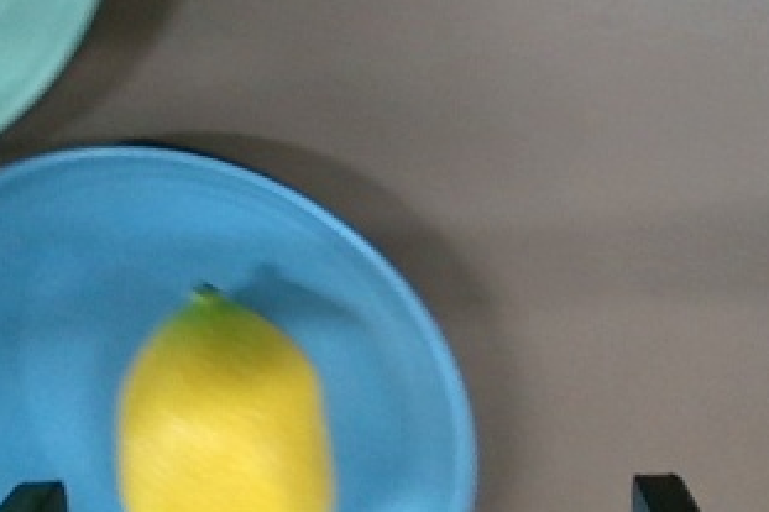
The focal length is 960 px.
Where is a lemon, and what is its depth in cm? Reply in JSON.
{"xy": [226, 448], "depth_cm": 26.3}
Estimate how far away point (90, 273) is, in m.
0.302
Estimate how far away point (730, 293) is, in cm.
29.0
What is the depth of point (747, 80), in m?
0.272
